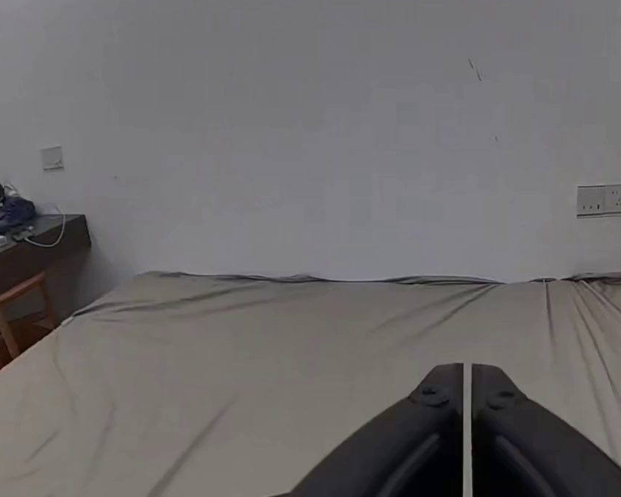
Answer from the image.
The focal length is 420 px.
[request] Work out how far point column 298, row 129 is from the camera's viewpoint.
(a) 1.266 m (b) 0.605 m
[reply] (a)
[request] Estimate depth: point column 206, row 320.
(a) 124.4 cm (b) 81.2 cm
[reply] (a)
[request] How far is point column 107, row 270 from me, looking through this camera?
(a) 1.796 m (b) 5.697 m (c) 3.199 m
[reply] (a)
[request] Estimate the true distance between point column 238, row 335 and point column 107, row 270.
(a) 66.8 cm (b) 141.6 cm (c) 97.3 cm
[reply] (c)
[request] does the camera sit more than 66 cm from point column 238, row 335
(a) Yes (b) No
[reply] (a)
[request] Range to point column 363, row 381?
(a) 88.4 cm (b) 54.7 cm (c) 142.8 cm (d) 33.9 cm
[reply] (a)
